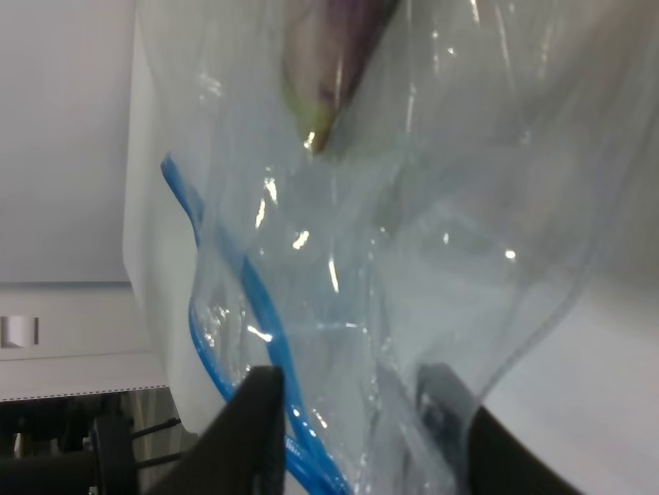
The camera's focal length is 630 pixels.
Judging by eye, the point at (169, 234) is 57 cm from the camera.
The distance between the camera and the point at (139, 158) comes out to 71 cm.
The distance from the camera to the point at (586, 363) is 15 cm.
Measured from the camera, the point at (639, 383) is 14 cm away.
Seen from the camera, the point at (88, 350) lies at a depth of 138 cm.
